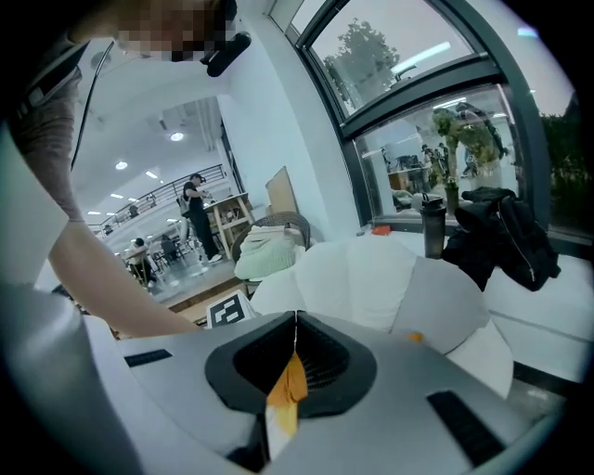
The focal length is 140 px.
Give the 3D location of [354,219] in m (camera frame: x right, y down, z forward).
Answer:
(0.367, -0.141, 0.860)

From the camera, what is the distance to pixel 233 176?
17.113ft

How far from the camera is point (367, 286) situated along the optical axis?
1.395ft

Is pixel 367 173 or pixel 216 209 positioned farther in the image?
pixel 216 209

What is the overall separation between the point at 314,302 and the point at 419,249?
1.647 feet

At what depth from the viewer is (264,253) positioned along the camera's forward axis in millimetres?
708

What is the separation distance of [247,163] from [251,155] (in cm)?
35.6

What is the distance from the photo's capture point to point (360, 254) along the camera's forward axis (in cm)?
47.3

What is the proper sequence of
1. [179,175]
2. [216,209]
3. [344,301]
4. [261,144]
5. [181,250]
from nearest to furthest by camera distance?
[344,301], [261,144], [216,209], [181,250], [179,175]

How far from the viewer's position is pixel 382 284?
1.292 feet

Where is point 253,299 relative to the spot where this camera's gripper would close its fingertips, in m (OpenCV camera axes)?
(-0.180, 0.198, 0.460)

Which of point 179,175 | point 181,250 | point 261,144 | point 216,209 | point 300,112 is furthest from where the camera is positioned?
point 179,175

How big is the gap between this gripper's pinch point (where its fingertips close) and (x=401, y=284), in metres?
0.42

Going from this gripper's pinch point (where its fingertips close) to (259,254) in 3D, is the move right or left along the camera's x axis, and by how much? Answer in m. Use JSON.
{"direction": "left", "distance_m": 0.193}

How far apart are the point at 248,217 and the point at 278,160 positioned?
951mm

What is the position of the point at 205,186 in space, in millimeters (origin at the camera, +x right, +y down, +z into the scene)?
(-3883, -2309, 5114)

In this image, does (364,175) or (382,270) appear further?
(364,175)

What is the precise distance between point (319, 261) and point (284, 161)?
808mm

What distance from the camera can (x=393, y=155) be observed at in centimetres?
65.0

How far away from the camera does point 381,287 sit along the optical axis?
0.39 m

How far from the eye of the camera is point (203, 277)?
5.144 ft

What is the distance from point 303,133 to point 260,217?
1307 millimetres

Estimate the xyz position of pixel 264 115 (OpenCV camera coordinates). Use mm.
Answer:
(-255, -999, 876)

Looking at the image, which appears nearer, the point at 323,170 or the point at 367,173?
the point at 323,170

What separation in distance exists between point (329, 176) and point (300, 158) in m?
0.21

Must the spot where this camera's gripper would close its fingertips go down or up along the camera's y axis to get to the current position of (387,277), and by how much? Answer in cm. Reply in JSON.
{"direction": "down", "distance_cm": 6.3}

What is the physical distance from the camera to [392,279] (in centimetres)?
38.0
